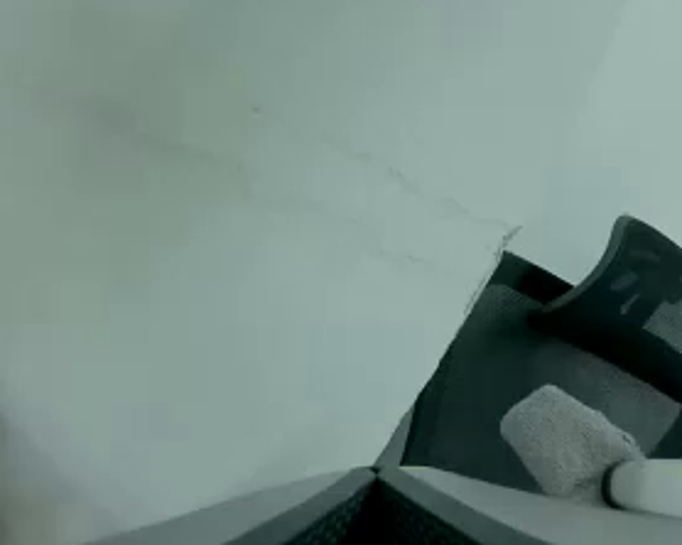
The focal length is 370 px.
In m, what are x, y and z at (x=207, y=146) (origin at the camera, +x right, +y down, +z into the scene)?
(-0.108, -0.101, 0.284)

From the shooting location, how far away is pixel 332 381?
340mm

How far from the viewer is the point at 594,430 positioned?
0.508 ft

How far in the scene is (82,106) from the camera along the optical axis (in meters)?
0.27

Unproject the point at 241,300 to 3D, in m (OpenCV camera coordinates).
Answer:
(-0.086, 0.024, 0.317)

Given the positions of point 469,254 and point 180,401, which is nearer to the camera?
point 469,254

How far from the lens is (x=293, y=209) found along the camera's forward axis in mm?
299

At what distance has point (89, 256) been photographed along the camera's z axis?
305mm

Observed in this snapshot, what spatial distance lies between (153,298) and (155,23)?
9.19 inches

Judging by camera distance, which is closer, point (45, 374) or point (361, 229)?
point (361, 229)

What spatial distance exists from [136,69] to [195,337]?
23.5 cm

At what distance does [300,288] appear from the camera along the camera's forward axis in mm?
316

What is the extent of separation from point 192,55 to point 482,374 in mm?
458

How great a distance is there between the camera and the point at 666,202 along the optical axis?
365 millimetres

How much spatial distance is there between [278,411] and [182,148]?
252 mm

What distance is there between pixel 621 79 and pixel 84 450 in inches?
28.31

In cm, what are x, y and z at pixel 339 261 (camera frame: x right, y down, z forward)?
(-0.1, -0.9, 31.0)

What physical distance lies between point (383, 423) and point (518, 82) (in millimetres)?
345

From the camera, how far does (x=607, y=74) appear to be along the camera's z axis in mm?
300

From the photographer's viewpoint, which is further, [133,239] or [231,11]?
[133,239]

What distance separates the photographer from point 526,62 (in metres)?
0.27
